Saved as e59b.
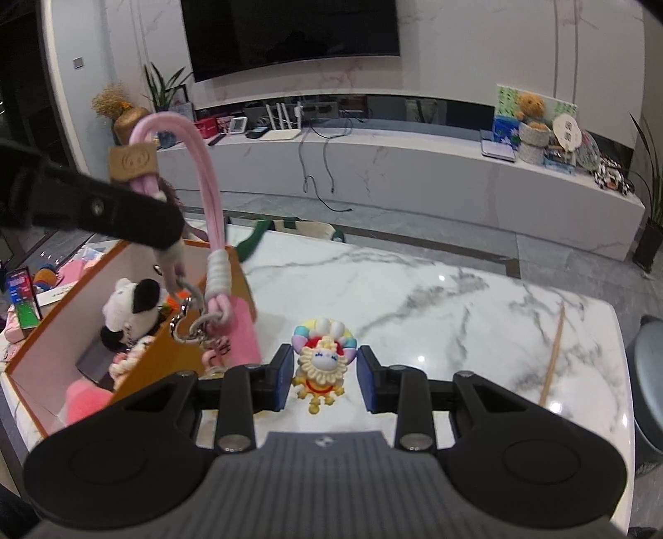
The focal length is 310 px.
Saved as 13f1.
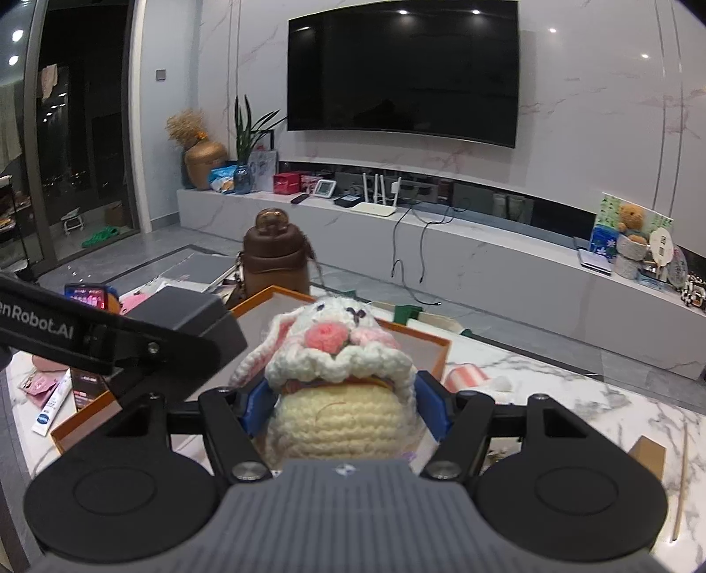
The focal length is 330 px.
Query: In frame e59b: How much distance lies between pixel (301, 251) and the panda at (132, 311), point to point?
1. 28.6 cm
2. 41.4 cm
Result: 1
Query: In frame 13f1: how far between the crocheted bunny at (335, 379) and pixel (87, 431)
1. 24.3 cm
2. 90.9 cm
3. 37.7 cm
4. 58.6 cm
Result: 1
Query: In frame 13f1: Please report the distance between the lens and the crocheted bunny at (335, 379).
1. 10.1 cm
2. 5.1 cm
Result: 1
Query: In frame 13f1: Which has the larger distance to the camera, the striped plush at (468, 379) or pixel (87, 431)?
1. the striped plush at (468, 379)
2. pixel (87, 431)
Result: 1
